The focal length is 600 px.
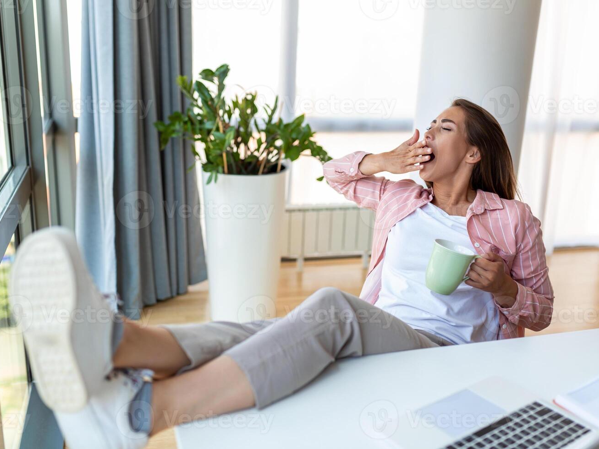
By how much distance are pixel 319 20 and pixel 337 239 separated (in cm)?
122

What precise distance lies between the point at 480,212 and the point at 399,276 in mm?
277

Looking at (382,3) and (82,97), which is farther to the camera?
(382,3)

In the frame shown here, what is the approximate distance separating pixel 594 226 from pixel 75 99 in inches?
129

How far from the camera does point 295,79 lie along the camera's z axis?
3274mm

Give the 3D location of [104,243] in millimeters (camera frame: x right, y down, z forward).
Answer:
(-853, 83, 2624)

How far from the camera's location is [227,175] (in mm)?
2458

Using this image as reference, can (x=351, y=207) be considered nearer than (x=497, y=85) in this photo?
No

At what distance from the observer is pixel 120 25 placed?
7.92ft

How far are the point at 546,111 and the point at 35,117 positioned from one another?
2.87 m

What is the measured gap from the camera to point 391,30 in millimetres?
3344

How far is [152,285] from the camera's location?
113 inches

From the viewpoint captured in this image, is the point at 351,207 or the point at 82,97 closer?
the point at 82,97

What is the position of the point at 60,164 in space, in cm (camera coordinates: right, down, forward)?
(-98, -25, 245)

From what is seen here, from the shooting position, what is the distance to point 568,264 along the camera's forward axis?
373cm

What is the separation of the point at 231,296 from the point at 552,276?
78.8 inches

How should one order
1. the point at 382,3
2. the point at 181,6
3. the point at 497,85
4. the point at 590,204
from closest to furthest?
the point at 497,85 < the point at 181,6 < the point at 382,3 < the point at 590,204

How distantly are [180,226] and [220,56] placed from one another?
90cm

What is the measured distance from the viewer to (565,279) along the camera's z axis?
3.50 meters

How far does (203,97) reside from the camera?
2.45 m

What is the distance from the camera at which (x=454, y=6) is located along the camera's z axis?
2169 mm

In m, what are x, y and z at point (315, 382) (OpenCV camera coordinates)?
(0.03, 0.28, 1.09)

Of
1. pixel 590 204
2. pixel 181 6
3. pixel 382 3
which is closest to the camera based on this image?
pixel 181 6
